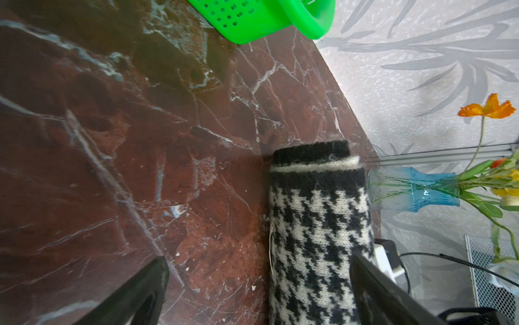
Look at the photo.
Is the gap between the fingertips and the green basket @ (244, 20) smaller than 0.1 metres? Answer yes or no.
No

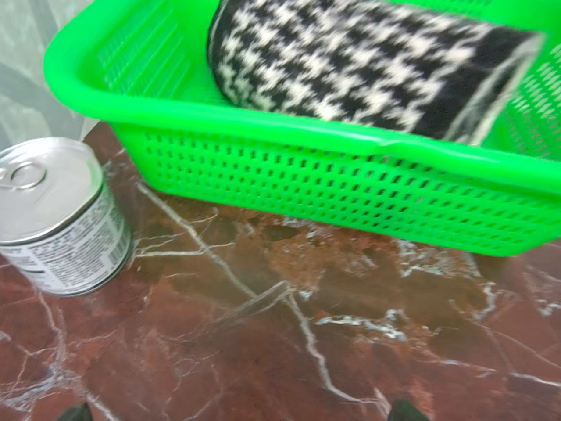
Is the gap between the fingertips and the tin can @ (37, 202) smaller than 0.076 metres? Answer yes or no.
No

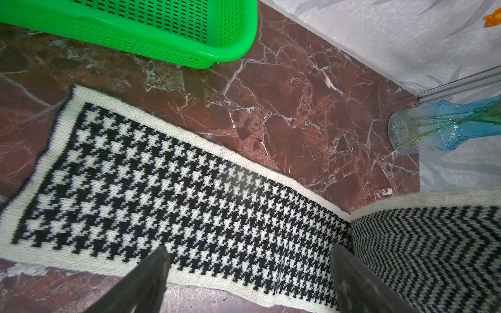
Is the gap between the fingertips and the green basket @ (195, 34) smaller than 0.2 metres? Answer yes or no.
No

